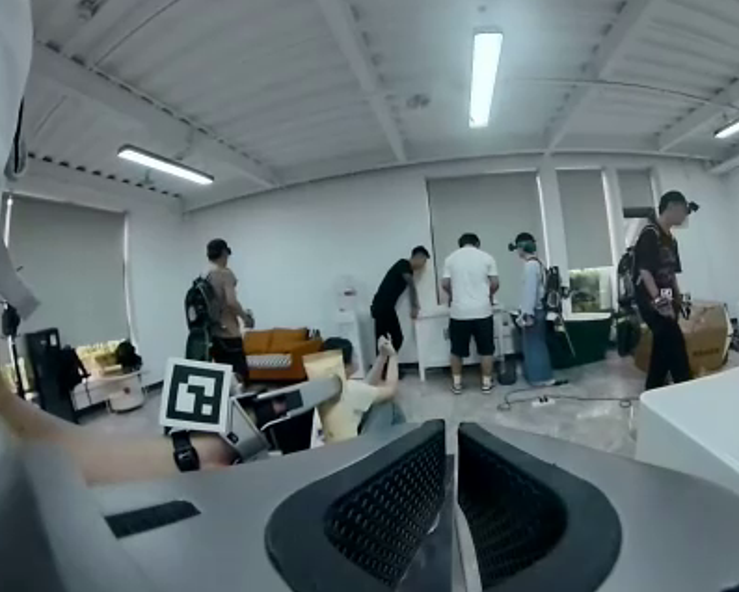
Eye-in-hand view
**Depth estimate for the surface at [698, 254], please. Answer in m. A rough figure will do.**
I'd say 2.1 metres.

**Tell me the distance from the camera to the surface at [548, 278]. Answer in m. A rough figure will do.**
I'd estimate 2.1 metres.

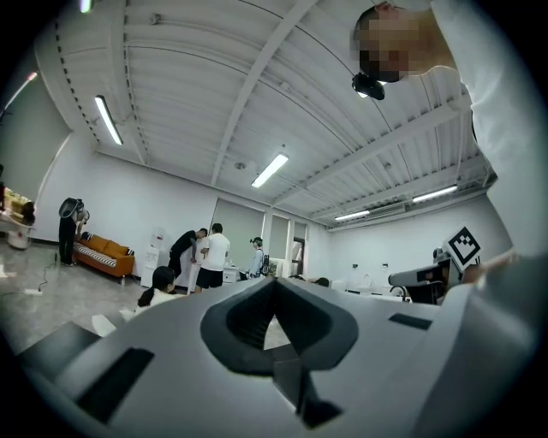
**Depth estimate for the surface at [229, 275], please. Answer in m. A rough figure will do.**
I'd say 2.6 metres.

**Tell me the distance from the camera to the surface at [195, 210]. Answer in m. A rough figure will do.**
I'd estimate 3.0 metres.

